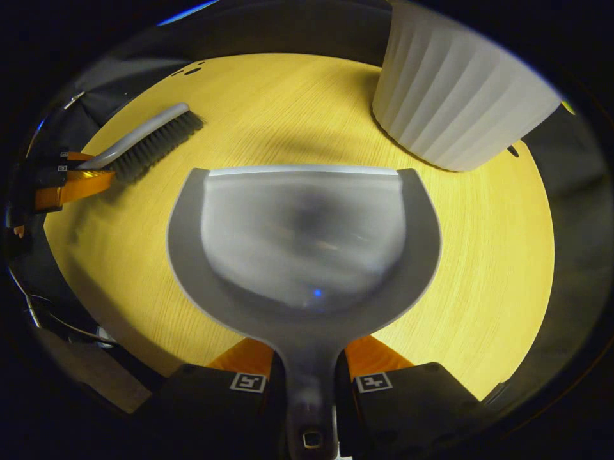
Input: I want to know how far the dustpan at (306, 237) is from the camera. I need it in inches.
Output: roughly 6.4 inches
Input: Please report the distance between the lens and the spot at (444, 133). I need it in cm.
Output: roughly 13.2 centimetres
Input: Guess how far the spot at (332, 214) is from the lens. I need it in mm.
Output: roughly 166 millimetres
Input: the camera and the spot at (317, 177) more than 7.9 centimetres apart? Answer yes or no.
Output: yes
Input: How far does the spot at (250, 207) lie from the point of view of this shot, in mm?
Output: roughly 166 millimetres
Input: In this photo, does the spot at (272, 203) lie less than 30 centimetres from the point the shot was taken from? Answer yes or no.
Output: yes
